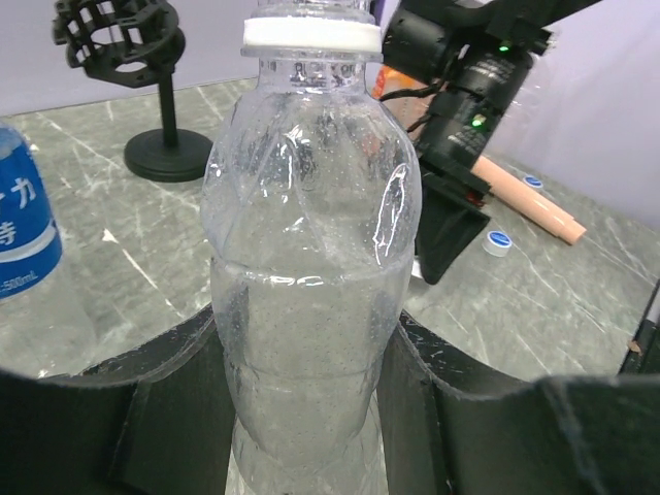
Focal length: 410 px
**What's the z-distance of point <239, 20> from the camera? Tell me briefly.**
Roughly 0.704 meters from the viewpoint.

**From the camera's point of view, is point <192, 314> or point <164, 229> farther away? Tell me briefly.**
point <164, 229>

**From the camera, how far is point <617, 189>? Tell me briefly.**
That's 0.627 meters.

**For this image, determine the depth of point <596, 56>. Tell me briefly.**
0.584 meters.

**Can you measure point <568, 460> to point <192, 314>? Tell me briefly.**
Around 0.335 meters, point to point.

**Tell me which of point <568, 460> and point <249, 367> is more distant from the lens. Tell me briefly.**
Point <249, 367> sits farther back.

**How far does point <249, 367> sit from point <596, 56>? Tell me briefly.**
Around 0.712 meters, point to point.

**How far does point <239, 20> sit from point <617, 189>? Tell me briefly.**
0.688 meters or so.

